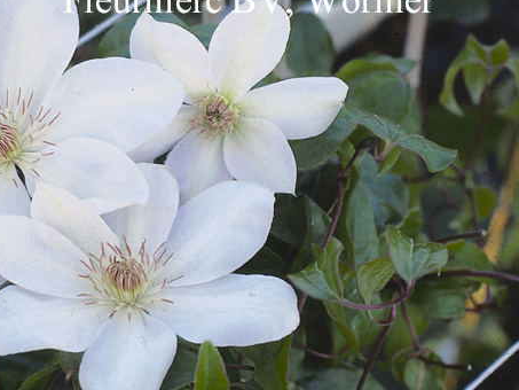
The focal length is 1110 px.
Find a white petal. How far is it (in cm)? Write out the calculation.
Location: (230, 310)
Edge pixels: (152, 312), (297, 309)
Apparent span = sqrt((297 - 152)^2 + (312 - 309)^2) = 145 px
True span: about 5.6 cm
Depth = focal length * true span / apparent span = 1110 * 5.6 / 145 = 42.9 cm
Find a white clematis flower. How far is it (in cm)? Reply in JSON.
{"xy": [16, 135], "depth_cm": 45.0}
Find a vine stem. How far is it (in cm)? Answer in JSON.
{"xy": [366, 377], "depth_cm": 50.1}
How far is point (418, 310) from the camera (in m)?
0.613
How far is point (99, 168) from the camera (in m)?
0.432
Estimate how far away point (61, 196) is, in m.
0.428
